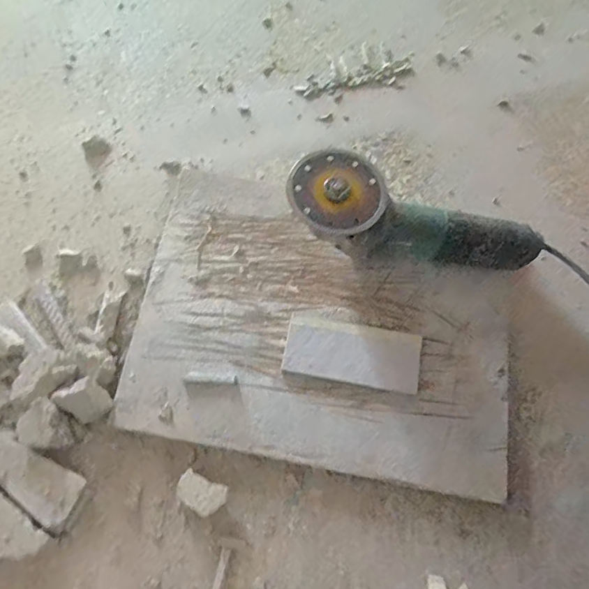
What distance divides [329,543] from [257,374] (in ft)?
0.61

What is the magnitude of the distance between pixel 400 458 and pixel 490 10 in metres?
0.73

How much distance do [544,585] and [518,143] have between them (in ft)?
1.79

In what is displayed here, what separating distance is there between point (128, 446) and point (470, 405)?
1.228 feet

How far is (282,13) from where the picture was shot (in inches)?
29.19

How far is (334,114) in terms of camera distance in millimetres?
671

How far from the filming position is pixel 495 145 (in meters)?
0.66

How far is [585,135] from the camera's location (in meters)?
0.65

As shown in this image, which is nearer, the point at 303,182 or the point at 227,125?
the point at 303,182

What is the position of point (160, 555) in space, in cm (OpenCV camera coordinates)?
(-13.5, 26.3, 46.6)

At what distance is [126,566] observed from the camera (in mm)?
463

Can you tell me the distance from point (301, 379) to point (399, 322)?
13.3 centimetres

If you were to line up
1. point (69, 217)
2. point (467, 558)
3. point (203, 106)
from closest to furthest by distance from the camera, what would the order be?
point (467, 558) < point (69, 217) < point (203, 106)

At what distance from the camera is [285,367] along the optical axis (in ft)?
1.68

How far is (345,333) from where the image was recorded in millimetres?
518

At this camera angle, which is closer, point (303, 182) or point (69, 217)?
point (303, 182)

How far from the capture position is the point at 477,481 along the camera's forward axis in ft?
1.56

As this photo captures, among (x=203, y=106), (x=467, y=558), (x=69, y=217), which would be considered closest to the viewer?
(x=467, y=558)

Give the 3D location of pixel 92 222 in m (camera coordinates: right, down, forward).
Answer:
(-0.263, -0.093, 0.603)

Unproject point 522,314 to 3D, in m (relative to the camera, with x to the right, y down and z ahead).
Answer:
(0.268, 0.023, 0.543)

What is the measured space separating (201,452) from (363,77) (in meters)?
0.57

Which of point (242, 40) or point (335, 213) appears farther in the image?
point (242, 40)

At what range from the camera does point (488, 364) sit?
20.68 inches
